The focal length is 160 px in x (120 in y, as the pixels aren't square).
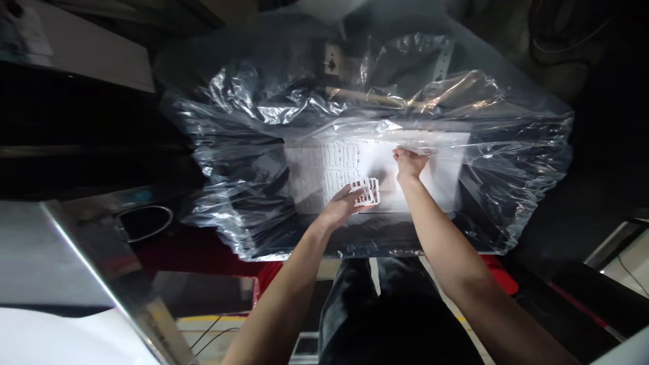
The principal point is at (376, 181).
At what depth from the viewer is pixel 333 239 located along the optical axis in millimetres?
342

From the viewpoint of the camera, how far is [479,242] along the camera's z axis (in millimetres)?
367

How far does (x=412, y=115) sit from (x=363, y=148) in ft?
0.712

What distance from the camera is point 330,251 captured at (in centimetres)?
32.8

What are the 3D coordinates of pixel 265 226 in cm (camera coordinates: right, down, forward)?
(-23.1, 12.3, 33.4)

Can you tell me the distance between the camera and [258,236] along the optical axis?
0.325m

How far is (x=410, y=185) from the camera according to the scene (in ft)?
1.029

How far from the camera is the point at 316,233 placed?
291 mm

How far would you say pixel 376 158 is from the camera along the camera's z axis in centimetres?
44.7

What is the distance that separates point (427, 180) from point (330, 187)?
0.942 feet

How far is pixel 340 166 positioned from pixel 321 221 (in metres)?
0.213

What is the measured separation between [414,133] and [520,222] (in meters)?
0.351

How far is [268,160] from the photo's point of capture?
304 mm

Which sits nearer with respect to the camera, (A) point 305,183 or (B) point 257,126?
(B) point 257,126

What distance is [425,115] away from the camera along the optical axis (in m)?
0.235

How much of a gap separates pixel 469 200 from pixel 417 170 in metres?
0.209

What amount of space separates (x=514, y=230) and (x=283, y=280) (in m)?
0.443

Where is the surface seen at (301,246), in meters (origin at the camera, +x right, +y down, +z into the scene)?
(-0.130, 0.146, 0.276)

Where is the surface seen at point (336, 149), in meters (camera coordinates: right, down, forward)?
(-0.109, -0.117, 0.429)
